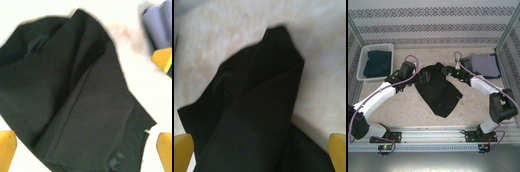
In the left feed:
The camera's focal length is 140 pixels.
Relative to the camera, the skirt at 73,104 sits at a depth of 28 cm.
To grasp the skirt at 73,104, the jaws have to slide left.
